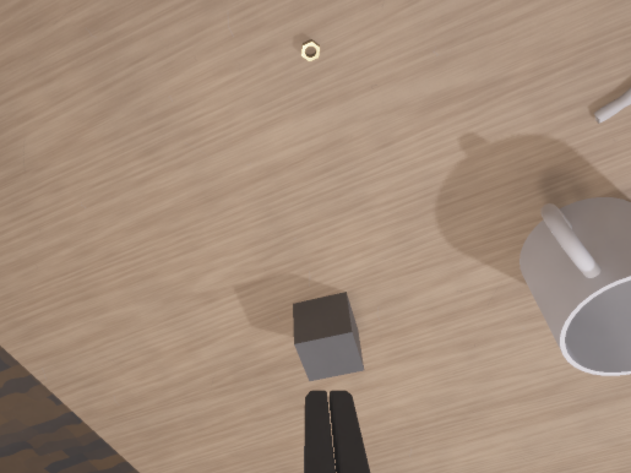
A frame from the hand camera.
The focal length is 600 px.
Prompt: Give the depth of the mug @ (623, 311) relative to the camera. I need it in cm. Just the number.
Response: 43.3

Prompt: How far is pixel (28, 283) from where the picture was taken, in cm? Just the number.
Response: 42.8

Prompt: I want to know how far pixel (464, 401) is from the camera. I need it in cm. Just the number.
Response: 53.3

